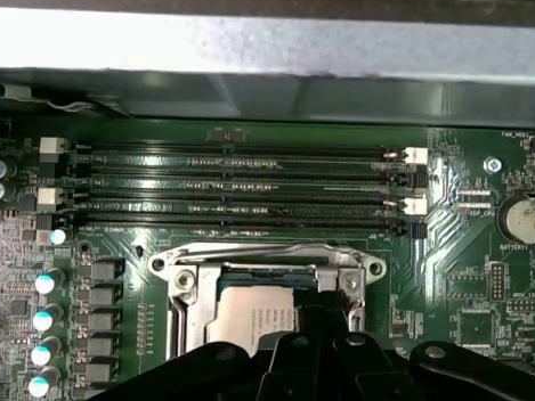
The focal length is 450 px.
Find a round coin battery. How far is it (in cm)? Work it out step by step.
Position in the image: (523, 220)
Edge pixels: (525, 196), (525, 244)
Apparent span = 244 - 196 = 48 px
Real span ≈ 2.1 cm
Depth = focal length · real span / apparent span = 450 · 2.1 / 48 = 19.7 cm
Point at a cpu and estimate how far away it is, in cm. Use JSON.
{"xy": [259, 322], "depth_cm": 18.6}
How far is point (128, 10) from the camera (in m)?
0.050
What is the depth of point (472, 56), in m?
0.052
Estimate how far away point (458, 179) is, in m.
0.201
